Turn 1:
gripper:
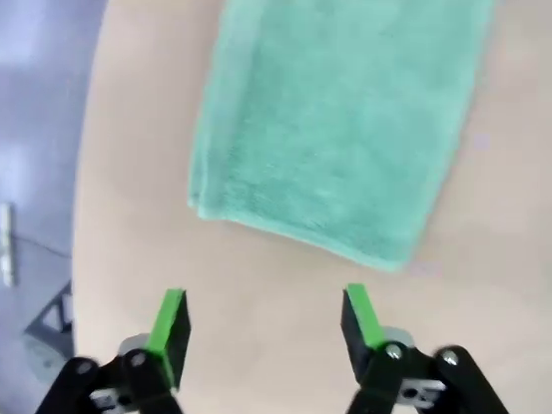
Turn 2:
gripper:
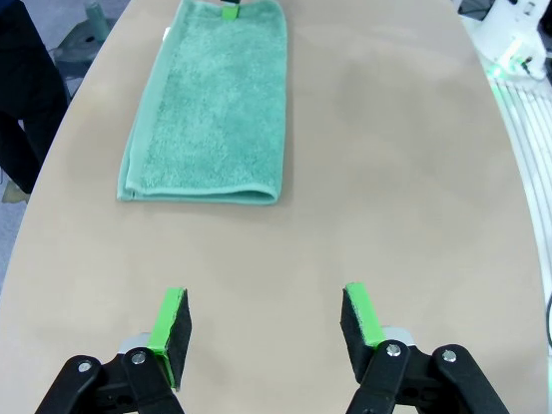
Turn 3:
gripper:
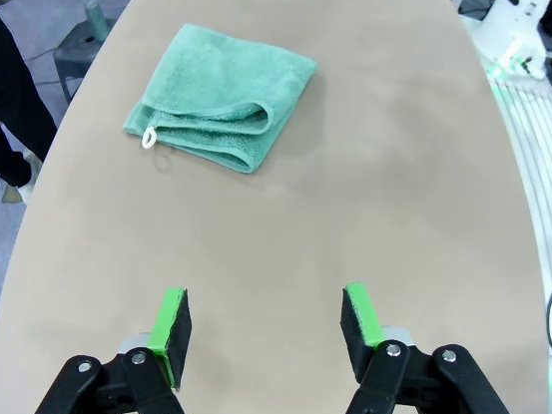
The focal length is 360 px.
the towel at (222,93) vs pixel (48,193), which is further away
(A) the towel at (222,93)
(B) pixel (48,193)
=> A
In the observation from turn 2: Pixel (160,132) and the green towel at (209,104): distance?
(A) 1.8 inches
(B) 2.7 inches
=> B
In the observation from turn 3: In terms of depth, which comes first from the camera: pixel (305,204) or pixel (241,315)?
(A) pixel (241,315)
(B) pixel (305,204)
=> A
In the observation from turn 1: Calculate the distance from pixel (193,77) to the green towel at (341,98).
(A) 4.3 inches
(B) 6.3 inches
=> A
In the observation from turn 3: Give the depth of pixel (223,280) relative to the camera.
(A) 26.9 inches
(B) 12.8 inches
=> B
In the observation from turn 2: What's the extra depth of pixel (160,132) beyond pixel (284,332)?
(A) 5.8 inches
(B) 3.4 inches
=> B
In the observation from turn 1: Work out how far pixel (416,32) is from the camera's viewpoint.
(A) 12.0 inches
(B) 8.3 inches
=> B
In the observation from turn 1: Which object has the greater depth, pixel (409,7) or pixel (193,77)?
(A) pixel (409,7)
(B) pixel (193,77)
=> B
